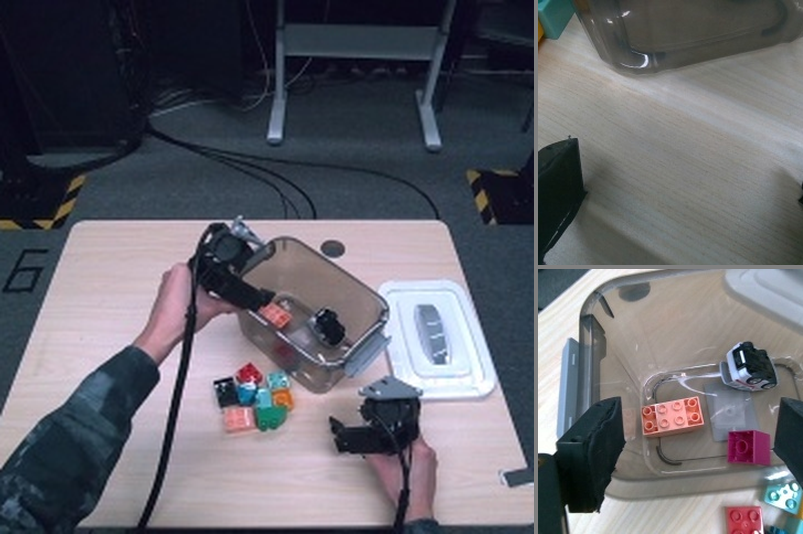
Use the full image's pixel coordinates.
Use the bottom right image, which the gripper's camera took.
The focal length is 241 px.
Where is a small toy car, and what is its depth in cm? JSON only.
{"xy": [750, 367], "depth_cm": 23.3}
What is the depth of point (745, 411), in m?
0.27
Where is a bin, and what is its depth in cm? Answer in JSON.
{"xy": [586, 352], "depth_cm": 16.7}
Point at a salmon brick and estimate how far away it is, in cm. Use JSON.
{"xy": [673, 416], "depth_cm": 25.2}
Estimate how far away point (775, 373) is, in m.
0.26
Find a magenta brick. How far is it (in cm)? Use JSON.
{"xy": [748, 448], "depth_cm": 23.3}
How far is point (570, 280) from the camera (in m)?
1.27
